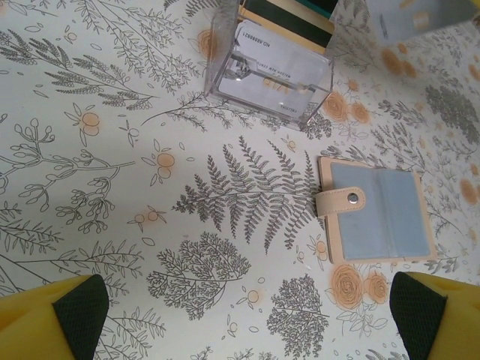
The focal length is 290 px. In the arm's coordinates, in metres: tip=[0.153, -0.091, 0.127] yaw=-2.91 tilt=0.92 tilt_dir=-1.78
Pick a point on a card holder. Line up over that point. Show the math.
Card holder: at (372, 208)
Where the gripper would land: (160, 288)
Gap right in the image ≈ 0.203 m
Gap up in the image ≈ 0.073 m
Image right, in the arm's axes = (cos(yaw), sin(yaw)) = (cos(-2.91), sin(-2.91)) = (-0.973, -0.230)
Image up, in the arm's axes = (-sin(yaw), cos(yaw)) = (0.230, -0.973)
Move = gap right × image right + gap up × image up = 0.203 × (-0.973, -0.230) + 0.073 × (0.230, -0.973) = (-0.181, -0.118) m
Target = tip + move = (0.153, -0.091) + (-0.181, -0.118) = (-0.028, -0.209) m
Distance to move = √((-0.181)² + (-0.118)²) = 0.216 m
Already lined up (within 0.02 m)? 0.216 ≥ 0.02, so no
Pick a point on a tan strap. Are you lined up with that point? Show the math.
Tan strap: at (332, 202)
Where the gripper would land: (160, 288)
Gap right in the image ≈ 0.140 m
Gap up in the image ≈ 0.070 m
Image right, in the arm's axes = (cos(yaw), sin(yaw)) = (cos(-2.91), sin(-2.91)) = (-0.973, -0.230)
Image up, in the arm's axes = (-sin(yaw), cos(yaw)) = (0.230, -0.973)
Move = gap right × image right + gap up × image up = 0.140 × (-0.973, -0.230) + 0.070 × (0.230, -0.973) = (-0.120, -0.100) m
Target = tip + move = (0.153, -0.091) + (-0.120, -0.100) = (0.033, -0.191) m
Distance to move = √((-0.120)² + (-0.100)²) = 0.156 m
Lined up (within 0.02 m)? 0.156 ≥ 0.02, so no
